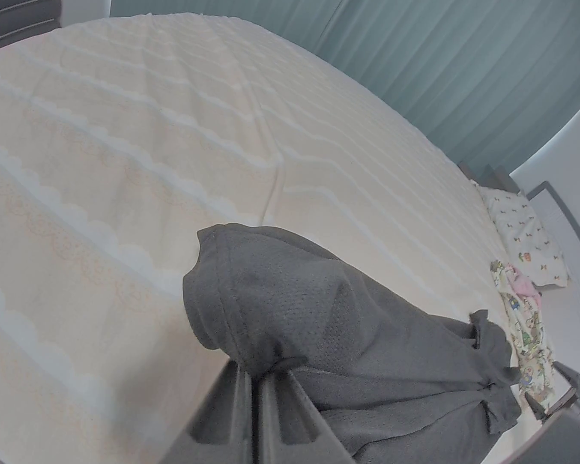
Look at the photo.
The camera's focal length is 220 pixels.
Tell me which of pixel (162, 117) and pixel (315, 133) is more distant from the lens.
Pixel (315, 133)
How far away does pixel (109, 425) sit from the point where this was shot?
0.064 m
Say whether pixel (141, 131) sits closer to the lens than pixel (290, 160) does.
Yes
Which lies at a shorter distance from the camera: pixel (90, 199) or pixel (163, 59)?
Pixel (90, 199)
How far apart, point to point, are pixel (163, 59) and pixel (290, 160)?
0.282 m
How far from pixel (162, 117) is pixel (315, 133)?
0.228 m
